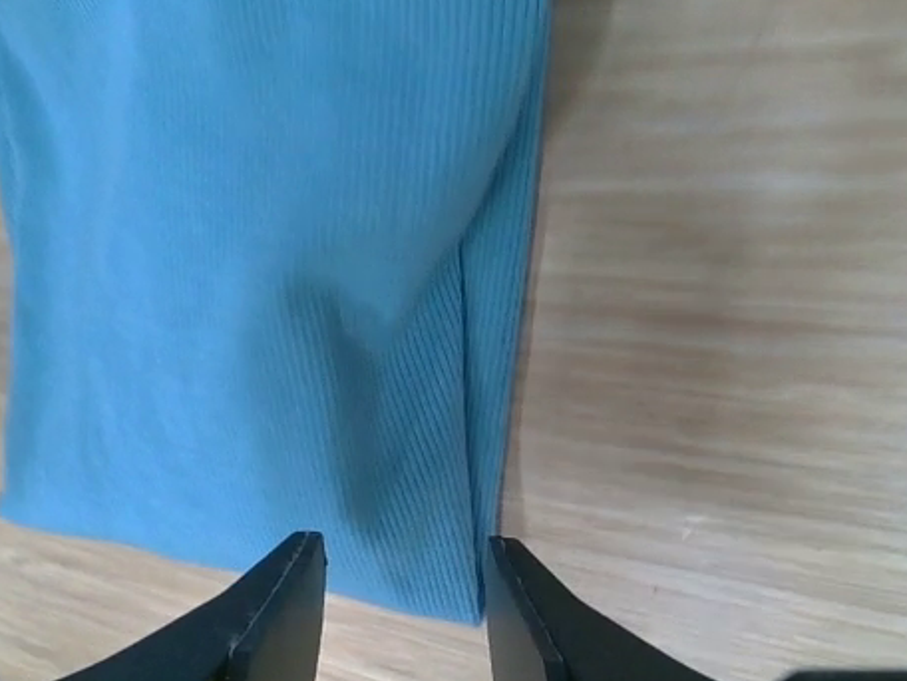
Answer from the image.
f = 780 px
[request] How far does the hand have to reach forward to get level with the cloth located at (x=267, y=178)? Answer in a sentence.
[reply] The forward distance from the fingertips along the gripper's axis to the cloth is 6.0 cm.
[request] Sideways adjustment for the cloth? Answer in a sentence.
[reply] Taken left-right from the claw, the cloth is located 2.7 cm left.
